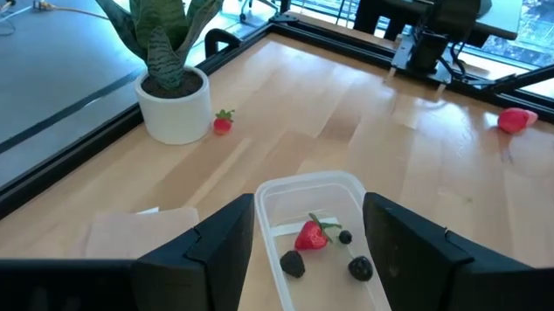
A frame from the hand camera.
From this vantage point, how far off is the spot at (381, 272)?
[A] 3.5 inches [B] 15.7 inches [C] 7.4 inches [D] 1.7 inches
A

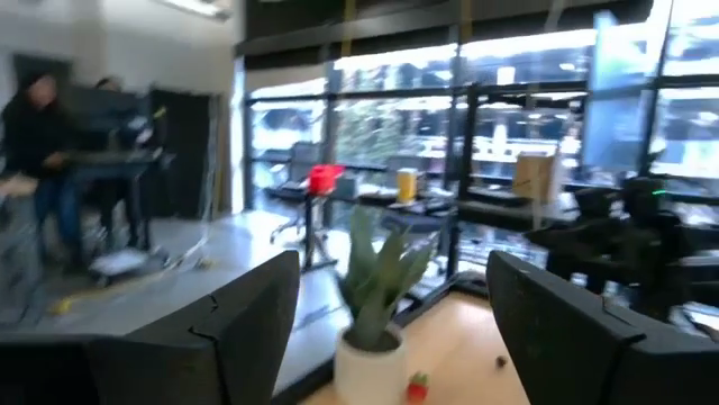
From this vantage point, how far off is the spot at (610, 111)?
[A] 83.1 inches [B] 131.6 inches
A

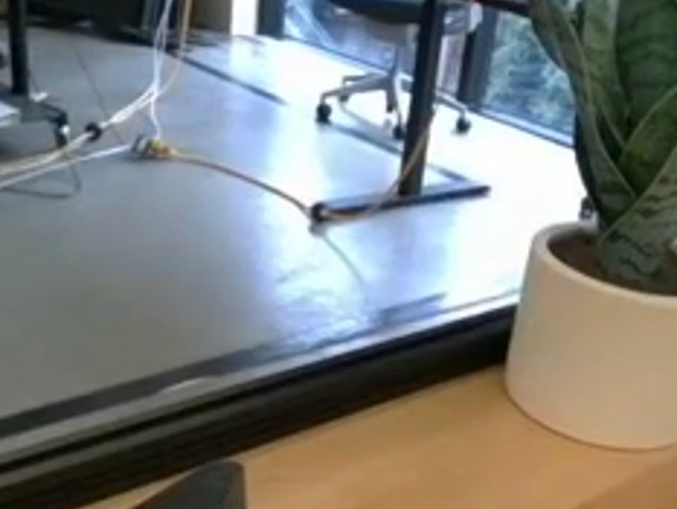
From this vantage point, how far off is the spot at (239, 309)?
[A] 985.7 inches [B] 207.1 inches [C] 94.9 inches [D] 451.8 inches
C

